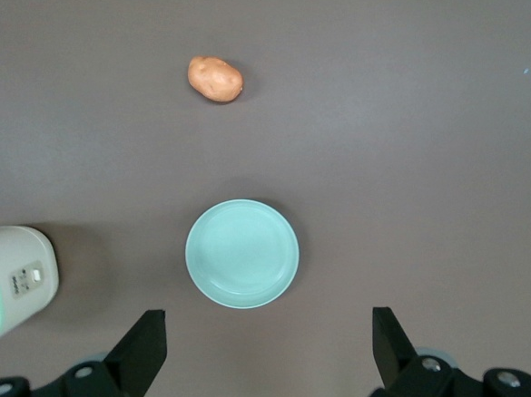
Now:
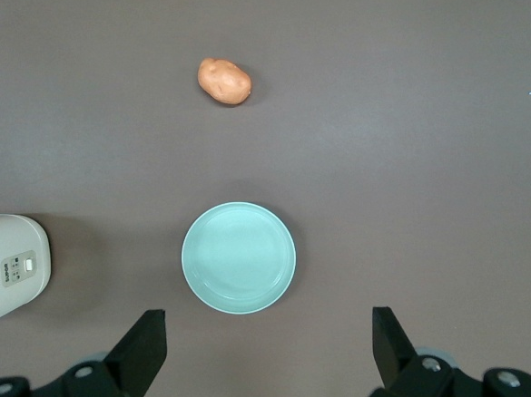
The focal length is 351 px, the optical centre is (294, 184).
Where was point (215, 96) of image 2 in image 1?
[207, 95]
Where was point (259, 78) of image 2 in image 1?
[250, 73]
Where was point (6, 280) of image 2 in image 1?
[16, 292]
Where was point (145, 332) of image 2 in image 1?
on the gripper
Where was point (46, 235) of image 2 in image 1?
[51, 244]
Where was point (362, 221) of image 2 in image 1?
[362, 210]
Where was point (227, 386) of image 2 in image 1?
[240, 377]
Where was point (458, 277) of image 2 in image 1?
[460, 259]
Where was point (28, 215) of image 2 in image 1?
[31, 225]
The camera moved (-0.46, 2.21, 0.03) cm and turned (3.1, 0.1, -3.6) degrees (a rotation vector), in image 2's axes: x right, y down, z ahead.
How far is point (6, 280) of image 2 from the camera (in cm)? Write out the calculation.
In image 1: (16, 292)
Lens distortion: small
With the camera's turn undone = (16, 292) rotated by (-3.1, -0.1, 3.6) degrees = (3, 295)
Disparity in y = 295 − 280 = 15 px
Pixels from centre = 295 − 184 = 111 px
Depth = (focal length × move down − pixels from centre × move ahead) / disparity = (351 × 2.21 − 111 × 0.03) / 15 = (775.71 − 3.33) / 15 = 772.38 / 15 = 51.5 cm
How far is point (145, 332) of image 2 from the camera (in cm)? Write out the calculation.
In image 1: it moves with the camera, so can't triangulate
Depth by eye ≈ 12.0 cm
